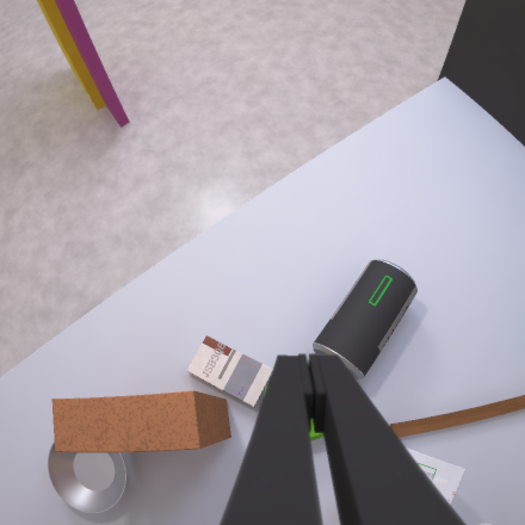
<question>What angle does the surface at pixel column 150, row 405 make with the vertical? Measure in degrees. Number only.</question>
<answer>90</answer>
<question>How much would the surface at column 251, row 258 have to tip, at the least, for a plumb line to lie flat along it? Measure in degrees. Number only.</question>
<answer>90</answer>
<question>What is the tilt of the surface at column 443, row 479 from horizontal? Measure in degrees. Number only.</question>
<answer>0</answer>
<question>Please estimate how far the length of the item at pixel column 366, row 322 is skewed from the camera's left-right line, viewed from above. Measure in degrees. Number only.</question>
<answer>53</answer>
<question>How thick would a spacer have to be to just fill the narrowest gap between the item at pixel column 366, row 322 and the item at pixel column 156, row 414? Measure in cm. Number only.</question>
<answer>11</answer>
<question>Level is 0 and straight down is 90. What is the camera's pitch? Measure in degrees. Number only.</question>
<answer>69</answer>
